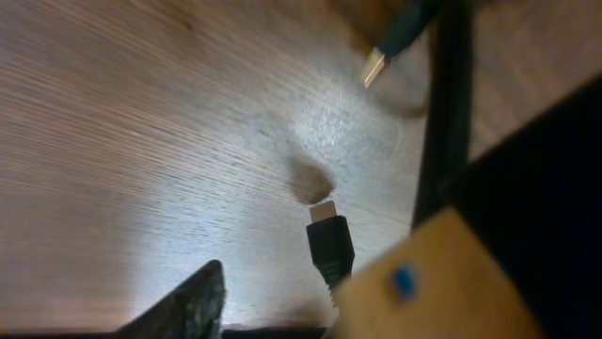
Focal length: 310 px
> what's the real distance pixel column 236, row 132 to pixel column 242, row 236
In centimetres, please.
Around 9.0 centimetres, point to point.
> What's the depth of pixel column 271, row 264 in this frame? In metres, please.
I'd say 0.236 metres.
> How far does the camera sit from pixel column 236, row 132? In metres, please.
The camera is 0.126 metres from pixel column 236, row 132.
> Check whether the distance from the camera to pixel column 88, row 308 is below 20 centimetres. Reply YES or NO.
NO
